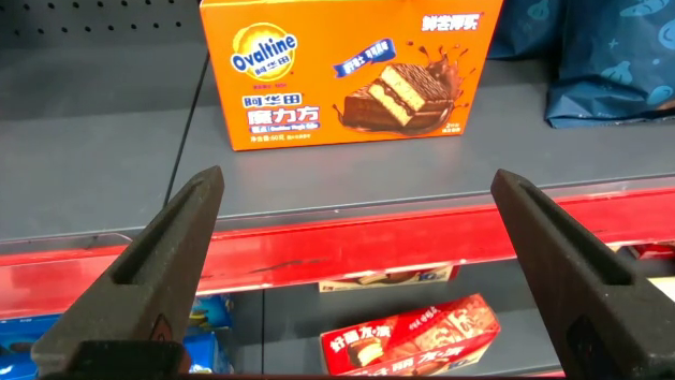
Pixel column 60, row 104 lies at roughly 31 centimetres from the camera.
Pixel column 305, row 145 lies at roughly 27 centimetres from the camera.
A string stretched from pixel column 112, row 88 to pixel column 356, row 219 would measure 28 centimetres.
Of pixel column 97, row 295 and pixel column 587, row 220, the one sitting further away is pixel column 587, row 220.
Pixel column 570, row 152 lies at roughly 26 centimetres from the camera.
